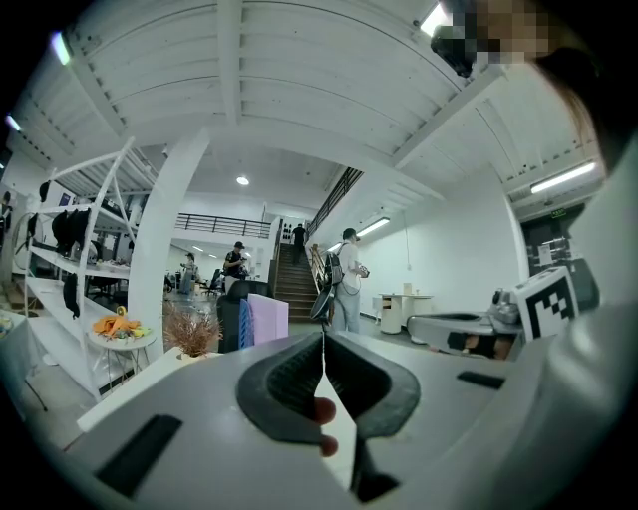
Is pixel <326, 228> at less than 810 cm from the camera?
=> Yep
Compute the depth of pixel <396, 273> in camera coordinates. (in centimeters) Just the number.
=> 312.0
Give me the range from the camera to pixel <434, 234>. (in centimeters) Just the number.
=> 231.3
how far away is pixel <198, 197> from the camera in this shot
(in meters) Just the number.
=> 5.908
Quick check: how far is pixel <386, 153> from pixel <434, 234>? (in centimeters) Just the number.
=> 163.4
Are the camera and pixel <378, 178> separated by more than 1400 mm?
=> Yep
